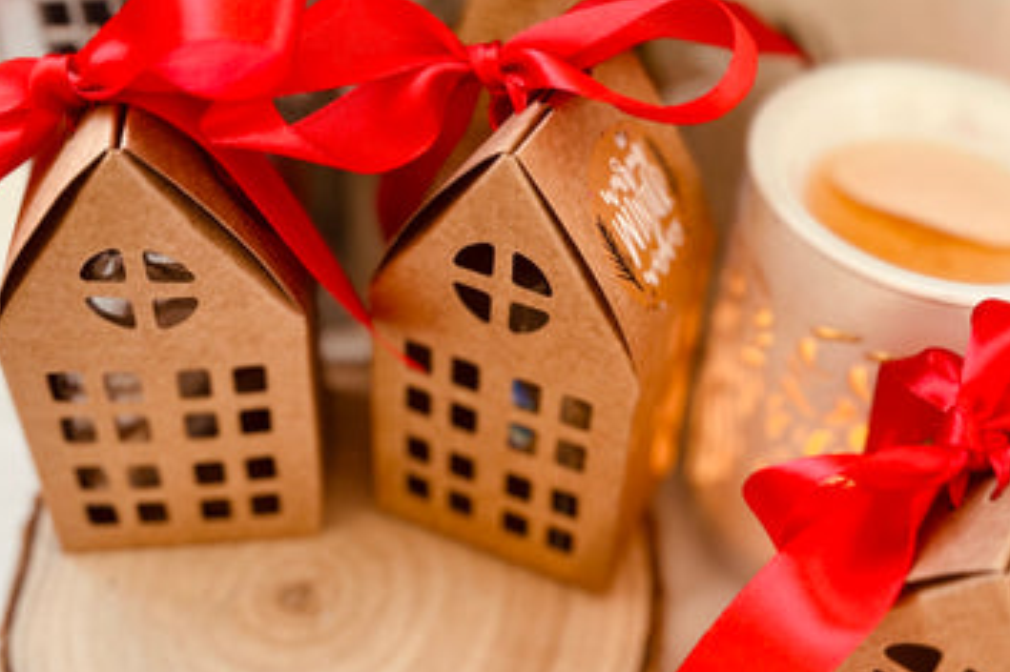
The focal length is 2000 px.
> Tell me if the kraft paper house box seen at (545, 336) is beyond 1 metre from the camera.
no
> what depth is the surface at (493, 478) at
0.530 metres
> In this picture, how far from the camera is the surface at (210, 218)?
0.471 metres
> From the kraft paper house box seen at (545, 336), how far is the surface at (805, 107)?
0.100 metres
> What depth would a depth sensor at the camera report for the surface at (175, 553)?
0.541 metres
